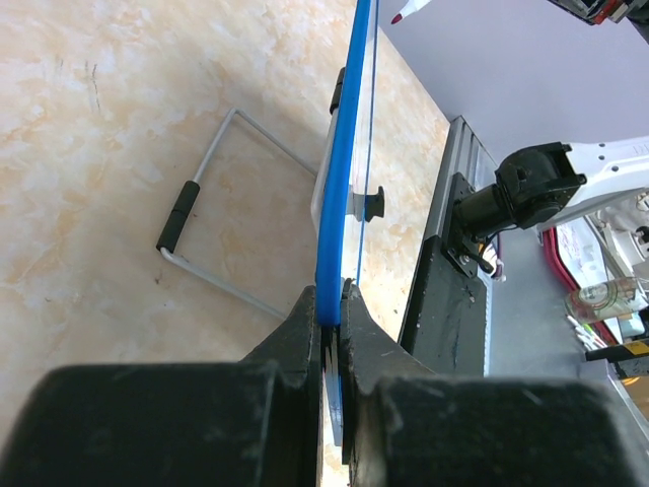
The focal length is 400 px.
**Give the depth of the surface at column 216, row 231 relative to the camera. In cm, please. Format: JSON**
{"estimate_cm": 27.2}

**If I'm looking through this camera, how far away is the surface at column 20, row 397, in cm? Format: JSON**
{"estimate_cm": 16.7}

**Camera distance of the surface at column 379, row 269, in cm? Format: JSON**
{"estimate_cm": 39.2}

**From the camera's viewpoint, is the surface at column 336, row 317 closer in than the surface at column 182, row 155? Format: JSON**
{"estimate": true}

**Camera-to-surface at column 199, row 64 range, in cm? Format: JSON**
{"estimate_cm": 32.3}

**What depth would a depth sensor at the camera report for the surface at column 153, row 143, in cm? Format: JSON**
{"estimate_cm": 26.3}

